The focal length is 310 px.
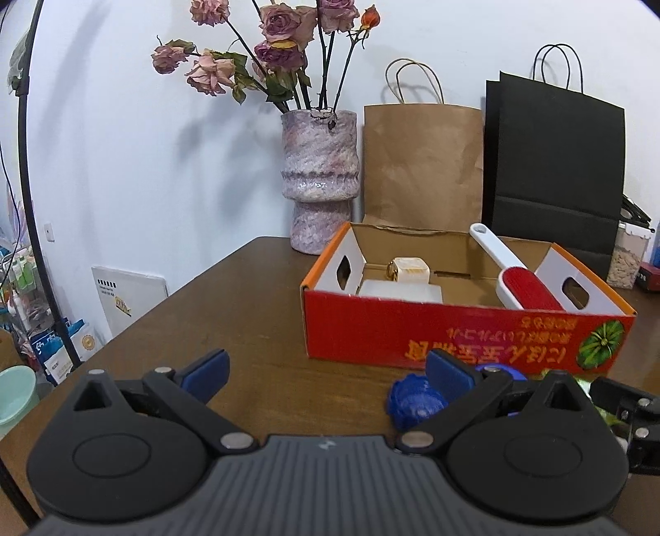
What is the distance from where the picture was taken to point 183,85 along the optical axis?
572mm

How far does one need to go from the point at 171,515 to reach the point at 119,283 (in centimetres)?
109.1

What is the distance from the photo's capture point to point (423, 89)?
0.467m

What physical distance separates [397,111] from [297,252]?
30.3 centimetres

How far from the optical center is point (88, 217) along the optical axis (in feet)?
2.723

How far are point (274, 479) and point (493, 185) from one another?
0.489 m

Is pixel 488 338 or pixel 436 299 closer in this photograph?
pixel 488 338

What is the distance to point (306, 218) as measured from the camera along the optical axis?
50.7cm

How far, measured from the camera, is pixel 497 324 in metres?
0.218

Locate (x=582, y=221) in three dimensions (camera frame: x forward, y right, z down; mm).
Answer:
(370, 414, -89)

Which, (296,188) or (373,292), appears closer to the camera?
(373,292)

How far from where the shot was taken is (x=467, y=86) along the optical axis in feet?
1.444

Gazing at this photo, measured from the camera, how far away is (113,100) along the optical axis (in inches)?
24.82

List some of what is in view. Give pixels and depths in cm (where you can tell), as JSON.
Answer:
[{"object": "cream cube", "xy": [411, 270], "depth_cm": 38.3}, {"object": "red cardboard box", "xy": [413, 330], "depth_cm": 23.7}, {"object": "brown paper bag", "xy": [423, 165], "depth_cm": 46.3}, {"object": "red-and-white lint brush", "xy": [516, 272], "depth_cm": 30.8}, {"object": "black paper bag", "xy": [553, 165], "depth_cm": 36.1}, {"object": "white block", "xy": [398, 291]}]

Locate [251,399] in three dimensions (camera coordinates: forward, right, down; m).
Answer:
(0.227, -0.062, 0.099)

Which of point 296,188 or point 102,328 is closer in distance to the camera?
point 296,188

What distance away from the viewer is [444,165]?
1.477 ft

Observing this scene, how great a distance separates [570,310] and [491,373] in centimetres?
32.0
